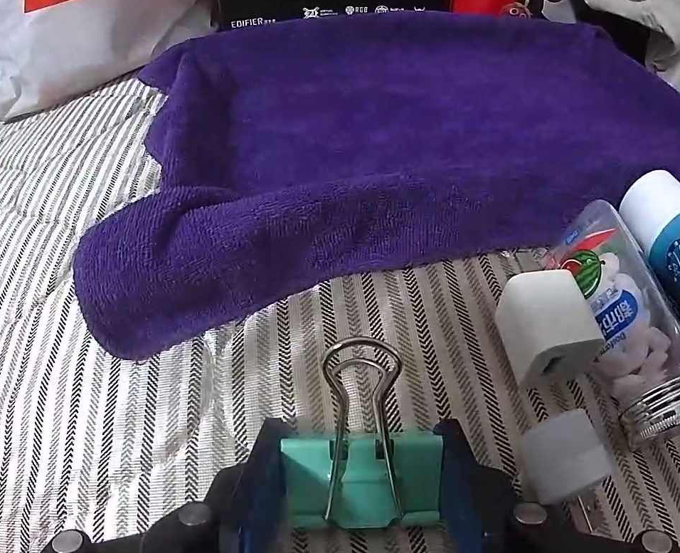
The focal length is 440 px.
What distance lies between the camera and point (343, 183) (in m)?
0.139

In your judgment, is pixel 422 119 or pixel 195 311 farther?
pixel 422 119

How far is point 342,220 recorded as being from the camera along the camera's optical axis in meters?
0.140

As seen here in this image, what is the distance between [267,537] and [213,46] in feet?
0.923

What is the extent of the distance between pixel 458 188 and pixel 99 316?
0.410 ft

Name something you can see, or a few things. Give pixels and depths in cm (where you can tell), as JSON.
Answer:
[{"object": "white plug", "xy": [546, 327], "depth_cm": 11.7}, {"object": "clear pill bottle", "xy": [629, 324]}, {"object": "purple towel", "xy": [402, 161]}, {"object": "teal binder clip", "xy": [360, 484], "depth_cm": 10.3}]

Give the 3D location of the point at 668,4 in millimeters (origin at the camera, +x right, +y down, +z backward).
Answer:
(261, -234, -228)

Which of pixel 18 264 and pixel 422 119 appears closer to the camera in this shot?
pixel 18 264

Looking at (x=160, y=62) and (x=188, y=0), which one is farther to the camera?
(x=188, y=0)

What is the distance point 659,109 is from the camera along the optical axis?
0.797 feet

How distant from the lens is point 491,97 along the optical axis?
0.251 m

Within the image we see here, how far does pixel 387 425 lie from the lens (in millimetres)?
123

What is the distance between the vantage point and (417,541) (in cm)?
10.1

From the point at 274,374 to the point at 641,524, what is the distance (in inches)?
5.05

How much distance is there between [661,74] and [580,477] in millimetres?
389

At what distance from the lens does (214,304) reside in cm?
13.9

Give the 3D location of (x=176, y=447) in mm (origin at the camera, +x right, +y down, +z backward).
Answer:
(-51, 52, -121)

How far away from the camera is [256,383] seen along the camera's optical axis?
13.4cm
